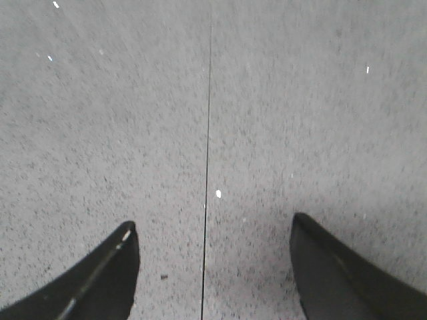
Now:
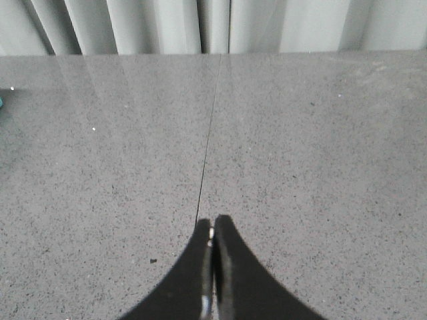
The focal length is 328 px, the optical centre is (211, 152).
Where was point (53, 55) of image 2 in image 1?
out of view
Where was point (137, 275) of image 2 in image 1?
[148, 294]
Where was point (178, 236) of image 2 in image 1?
[187, 244]
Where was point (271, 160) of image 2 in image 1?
[287, 130]
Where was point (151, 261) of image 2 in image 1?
[161, 276]
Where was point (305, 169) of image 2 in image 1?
[329, 141]
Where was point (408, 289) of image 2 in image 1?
out of view
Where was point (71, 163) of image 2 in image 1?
[51, 148]
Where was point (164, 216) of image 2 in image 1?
[169, 217]
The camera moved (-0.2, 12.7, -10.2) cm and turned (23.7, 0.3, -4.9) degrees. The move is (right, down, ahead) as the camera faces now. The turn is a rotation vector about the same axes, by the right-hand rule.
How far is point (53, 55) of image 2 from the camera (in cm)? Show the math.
Match in image 1: out of view, so can't triangulate
Depth ~ 75.7 cm
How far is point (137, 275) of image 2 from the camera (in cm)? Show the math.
Match in image 1: (148, 294)
Lens distortion: small
Corrected for the turn = (148, 294) rotated by (-23.7, -0.3, 4.9) degrees = (101, 496)
Parallax in y = 496 - 275 = 221 px
Pixels from centre = 496 - 152 = 344 px
Depth = (focal length * move down - pixels from centre * move ahead) / parallax = (328 * 12.7 - 344 * (-10.2)) / 221 = (4165.6 - (-3508.8)) / 221 = 7674.4 / 221 = 34.7 cm
